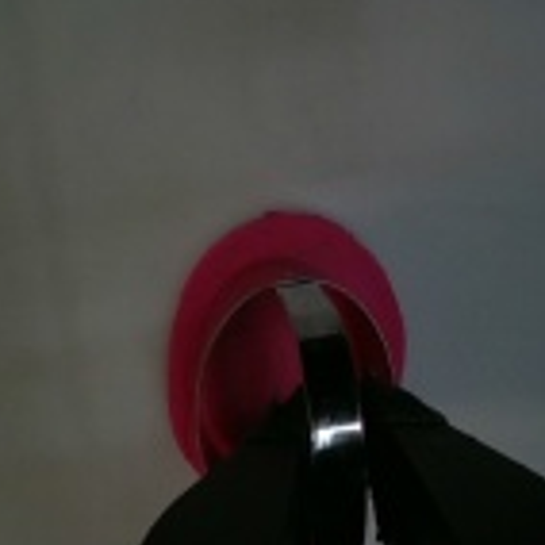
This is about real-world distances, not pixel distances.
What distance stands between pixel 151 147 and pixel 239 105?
29 millimetres

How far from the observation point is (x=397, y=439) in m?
0.106

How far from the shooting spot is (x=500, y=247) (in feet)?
0.701

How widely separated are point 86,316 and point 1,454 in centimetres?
4.4

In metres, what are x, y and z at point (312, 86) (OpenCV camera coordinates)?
(0.013, -0.044, 0.195)

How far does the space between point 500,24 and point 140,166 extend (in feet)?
0.405

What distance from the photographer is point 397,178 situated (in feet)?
0.670

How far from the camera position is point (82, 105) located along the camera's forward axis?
0.186 meters

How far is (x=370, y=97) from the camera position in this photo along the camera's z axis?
19.9 centimetres

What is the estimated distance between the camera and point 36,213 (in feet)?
0.616

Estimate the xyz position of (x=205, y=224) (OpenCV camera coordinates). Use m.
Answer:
(-0.021, -0.011, 0.196)

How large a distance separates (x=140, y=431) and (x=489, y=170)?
0.138 m

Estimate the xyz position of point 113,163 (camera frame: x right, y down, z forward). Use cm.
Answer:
(-4.8, -2.5, 18.9)

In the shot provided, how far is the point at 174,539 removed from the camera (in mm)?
80

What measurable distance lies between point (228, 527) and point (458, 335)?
154mm

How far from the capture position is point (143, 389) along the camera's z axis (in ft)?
0.659

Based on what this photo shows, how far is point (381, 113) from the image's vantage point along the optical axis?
0.656ft

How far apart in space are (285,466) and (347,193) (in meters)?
0.114
